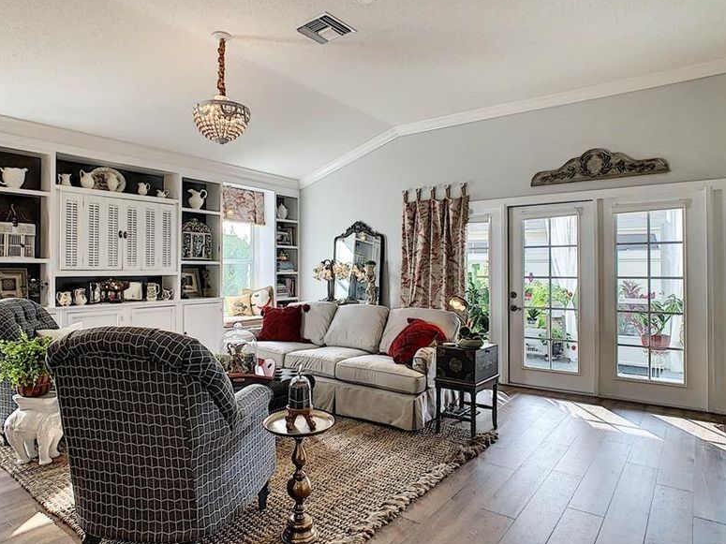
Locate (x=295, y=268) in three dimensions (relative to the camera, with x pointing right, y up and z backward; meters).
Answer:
(-0.97, 0.05, -6.91)

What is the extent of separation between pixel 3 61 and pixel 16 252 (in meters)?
1.65

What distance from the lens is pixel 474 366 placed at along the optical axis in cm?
349

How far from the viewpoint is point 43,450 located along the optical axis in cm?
293

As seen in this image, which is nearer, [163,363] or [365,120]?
[163,363]

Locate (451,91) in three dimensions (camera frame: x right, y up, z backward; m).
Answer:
(0.83, 1.71, -4.68)

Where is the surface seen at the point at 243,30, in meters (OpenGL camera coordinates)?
(-0.84, 1.69, -3.38)

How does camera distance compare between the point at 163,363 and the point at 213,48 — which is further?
the point at 213,48

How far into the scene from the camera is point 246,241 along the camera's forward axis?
6.57 meters

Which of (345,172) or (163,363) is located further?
(345,172)

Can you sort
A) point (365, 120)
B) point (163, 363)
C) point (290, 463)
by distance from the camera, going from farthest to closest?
point (365, 120) > point (290, 463) > point (163, 363)

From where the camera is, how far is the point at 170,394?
175 cm

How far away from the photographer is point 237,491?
2.07 meters

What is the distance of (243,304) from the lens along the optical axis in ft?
20.7

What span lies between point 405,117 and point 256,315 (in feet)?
10.1

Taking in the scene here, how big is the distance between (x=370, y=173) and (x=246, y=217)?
171cm

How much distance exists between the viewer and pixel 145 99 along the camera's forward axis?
416 centimetres

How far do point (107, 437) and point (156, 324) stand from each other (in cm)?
354

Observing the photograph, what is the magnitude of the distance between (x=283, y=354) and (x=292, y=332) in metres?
0.45

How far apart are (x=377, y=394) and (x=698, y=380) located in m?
2.79

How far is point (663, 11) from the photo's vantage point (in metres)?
3.26

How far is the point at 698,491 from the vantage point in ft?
9.04

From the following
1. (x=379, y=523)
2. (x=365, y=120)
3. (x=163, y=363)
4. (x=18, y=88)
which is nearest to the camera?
(x=163, y=363)
